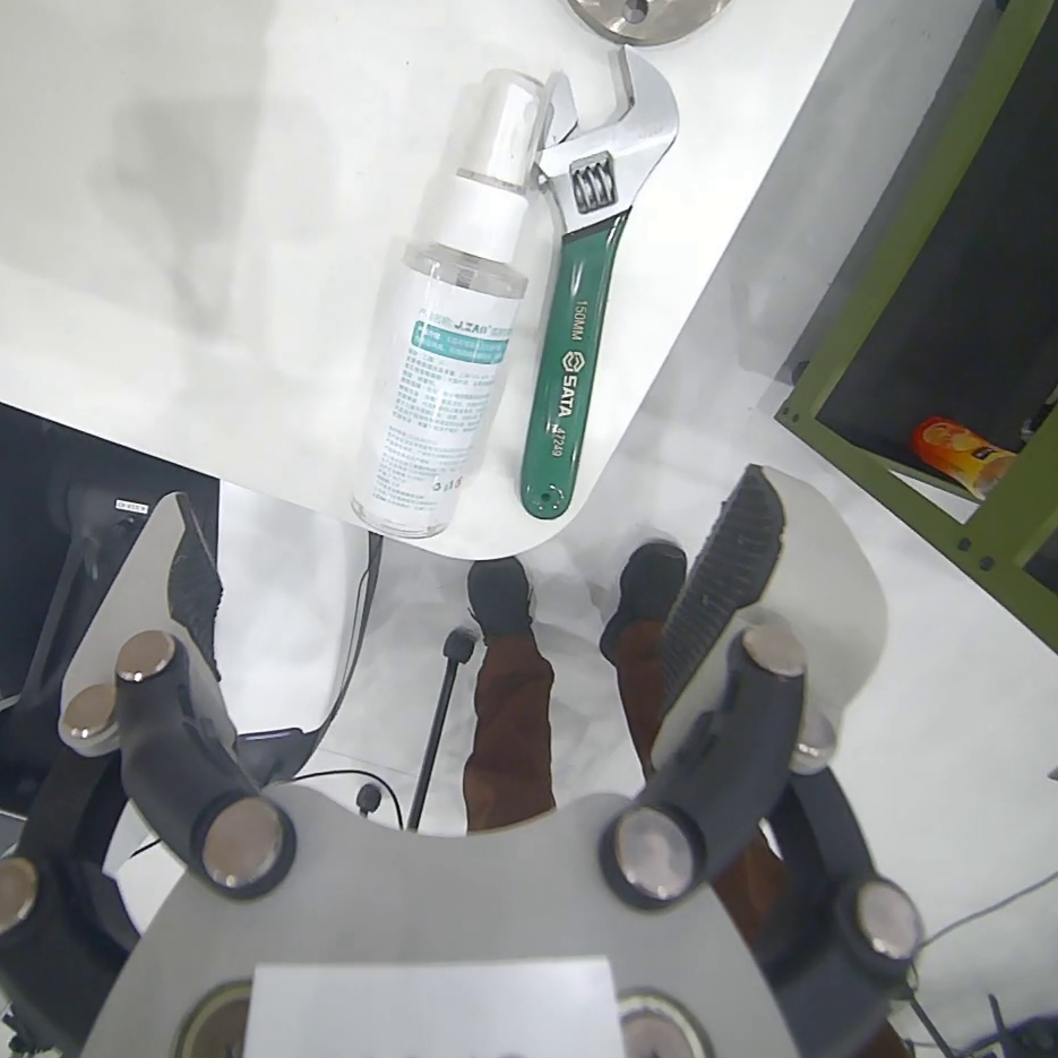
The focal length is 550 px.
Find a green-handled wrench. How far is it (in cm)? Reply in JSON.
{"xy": [594, 174], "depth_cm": 16.0}
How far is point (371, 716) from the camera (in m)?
1.116
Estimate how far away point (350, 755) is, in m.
1.176
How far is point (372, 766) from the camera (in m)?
1.189
